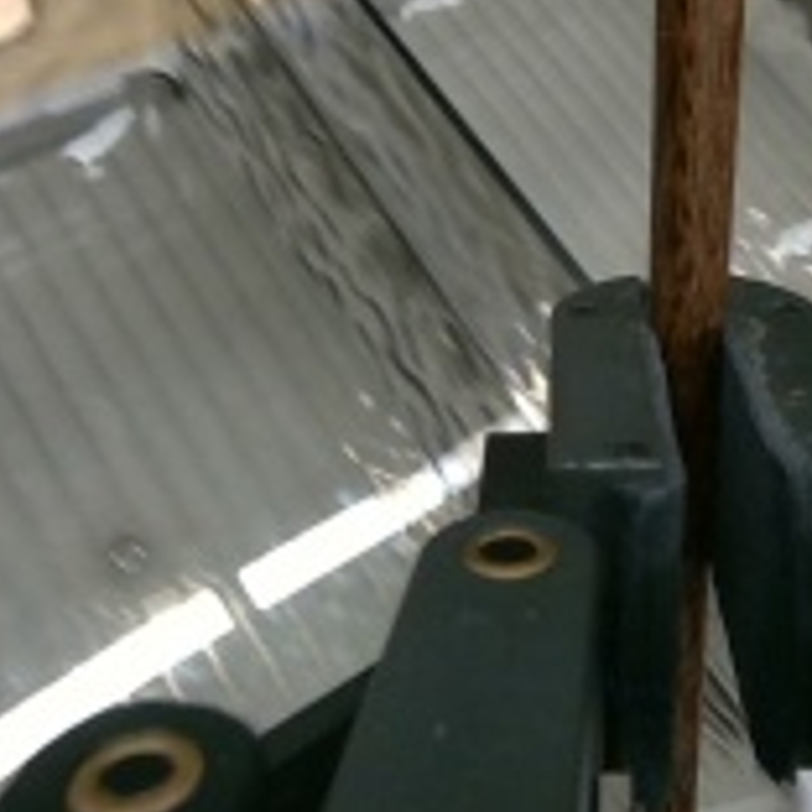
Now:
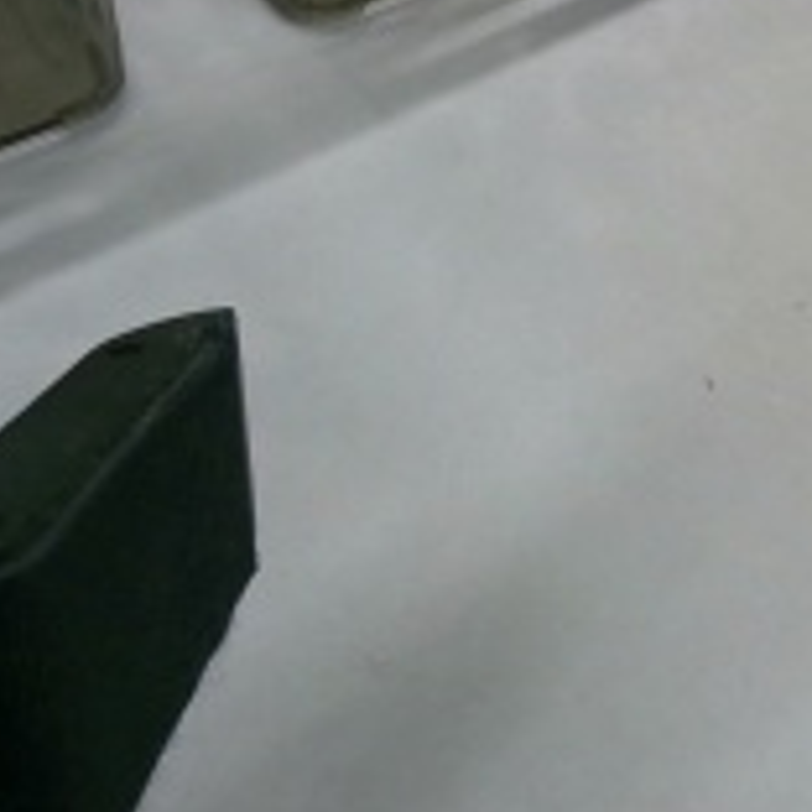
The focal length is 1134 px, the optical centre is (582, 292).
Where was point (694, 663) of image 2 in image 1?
out of view
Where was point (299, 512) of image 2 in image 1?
out of view
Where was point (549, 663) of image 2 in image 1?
out of view
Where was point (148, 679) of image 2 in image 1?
on the gripper
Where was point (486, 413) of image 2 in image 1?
out of view
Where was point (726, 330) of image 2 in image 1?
out of view
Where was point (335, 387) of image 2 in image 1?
out of view
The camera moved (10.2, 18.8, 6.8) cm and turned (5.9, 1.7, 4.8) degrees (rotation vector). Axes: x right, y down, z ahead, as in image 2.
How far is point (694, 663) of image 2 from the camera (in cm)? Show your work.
Same point in image 1: out of view, so can't triangulate
Depth by eye ≈ 15.3 cm
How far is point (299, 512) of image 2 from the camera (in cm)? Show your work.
Same point in image 1: out of view, so can't triangulate
Depth by eye ≈ 15.4 cm
